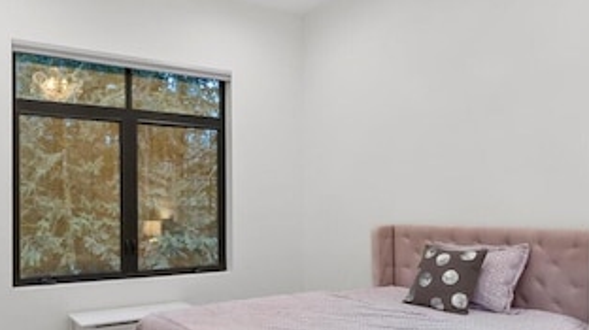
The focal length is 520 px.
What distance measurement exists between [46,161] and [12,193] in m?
0.39

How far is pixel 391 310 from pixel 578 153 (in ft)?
4.57

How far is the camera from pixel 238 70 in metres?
4.74

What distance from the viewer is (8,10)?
3643 mm

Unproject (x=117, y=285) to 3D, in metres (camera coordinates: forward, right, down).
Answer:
(3.94, -1.41, 0.96)

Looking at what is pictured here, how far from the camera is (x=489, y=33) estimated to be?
3.64m

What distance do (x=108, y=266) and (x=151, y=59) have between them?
1727mm

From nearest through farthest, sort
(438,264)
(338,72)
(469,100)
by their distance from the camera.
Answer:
(438,264), (469,100), (338,72)

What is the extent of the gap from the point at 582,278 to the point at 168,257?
305cm

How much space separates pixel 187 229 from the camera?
4.55 m

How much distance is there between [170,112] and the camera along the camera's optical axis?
14.8 feet

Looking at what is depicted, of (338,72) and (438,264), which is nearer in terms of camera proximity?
(438,264)

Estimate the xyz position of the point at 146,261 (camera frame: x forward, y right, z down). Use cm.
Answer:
(426, -127, 82)

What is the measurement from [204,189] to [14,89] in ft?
5.75

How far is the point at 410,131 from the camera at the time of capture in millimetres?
4105

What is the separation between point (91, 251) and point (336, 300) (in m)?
2.06

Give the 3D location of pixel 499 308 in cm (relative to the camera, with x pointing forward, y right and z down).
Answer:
(291, 111, 80)

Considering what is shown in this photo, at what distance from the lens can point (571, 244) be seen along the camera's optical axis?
2.96 m

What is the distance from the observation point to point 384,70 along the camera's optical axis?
4.36m

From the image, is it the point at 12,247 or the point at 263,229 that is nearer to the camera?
the point at 12,247

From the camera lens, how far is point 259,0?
482 cm

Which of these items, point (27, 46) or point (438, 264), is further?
point (27, 46)

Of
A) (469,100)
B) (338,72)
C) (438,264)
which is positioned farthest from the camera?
(338,72)
